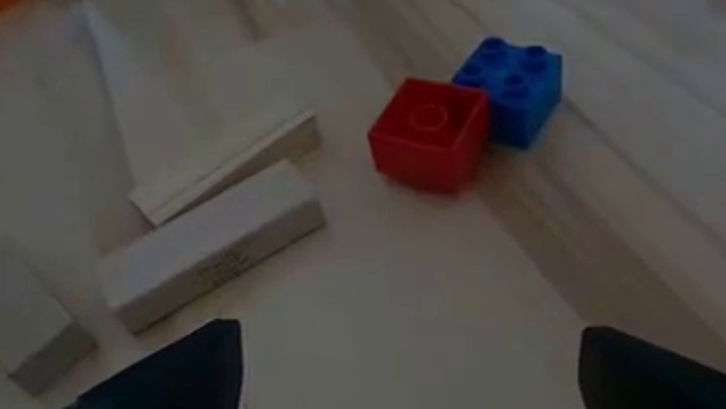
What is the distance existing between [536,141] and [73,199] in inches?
7.28

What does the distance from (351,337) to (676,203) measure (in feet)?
0.36

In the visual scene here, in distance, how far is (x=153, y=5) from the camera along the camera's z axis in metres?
0.36

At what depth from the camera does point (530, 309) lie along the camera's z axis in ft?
0.63

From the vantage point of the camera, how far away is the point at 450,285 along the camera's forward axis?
20.3 centimetres

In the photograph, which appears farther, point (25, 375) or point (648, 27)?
point (648, 27)

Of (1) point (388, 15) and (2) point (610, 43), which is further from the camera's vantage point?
(1) point (388, 15)

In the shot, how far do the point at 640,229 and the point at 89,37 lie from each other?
11.62 inches

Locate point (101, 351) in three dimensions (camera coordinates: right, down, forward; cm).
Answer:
(-8.6, 4.8, 21.0)

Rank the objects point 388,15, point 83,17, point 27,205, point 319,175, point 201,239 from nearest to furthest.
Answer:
point 201,239, point 319,175, point 27,205, point 388,15, point 83,17

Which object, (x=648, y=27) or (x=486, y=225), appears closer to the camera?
(x=486, y=225)

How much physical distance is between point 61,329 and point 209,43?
17.2cm

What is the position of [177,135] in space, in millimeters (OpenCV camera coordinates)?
(-79, -29, 280)

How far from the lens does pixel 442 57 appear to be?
282mm

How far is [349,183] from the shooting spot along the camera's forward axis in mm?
241

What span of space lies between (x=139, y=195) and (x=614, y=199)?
0.17m

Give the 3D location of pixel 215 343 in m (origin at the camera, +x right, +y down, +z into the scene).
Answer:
(-0.021, 0.020, 0.092)

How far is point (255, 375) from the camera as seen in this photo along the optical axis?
0.637 feet

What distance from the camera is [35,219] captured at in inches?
10.30

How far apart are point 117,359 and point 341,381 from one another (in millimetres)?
76

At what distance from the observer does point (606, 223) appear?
0.21 m

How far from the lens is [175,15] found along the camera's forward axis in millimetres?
350

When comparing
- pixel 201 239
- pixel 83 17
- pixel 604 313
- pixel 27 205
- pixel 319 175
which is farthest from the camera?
pixel 83 17
